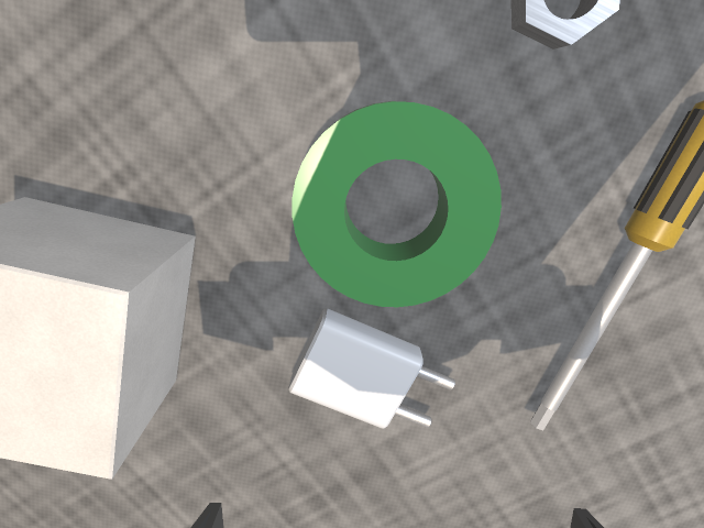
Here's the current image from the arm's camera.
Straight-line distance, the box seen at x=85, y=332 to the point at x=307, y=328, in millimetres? 78 mm.
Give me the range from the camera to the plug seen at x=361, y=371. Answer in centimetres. 17.0 cm.
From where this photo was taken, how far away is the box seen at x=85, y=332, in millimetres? 122 mm.
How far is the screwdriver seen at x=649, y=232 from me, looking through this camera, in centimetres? 15.1 cm.
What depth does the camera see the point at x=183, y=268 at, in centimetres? 16.2 cm.
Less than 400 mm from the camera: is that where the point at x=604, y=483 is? Yes.
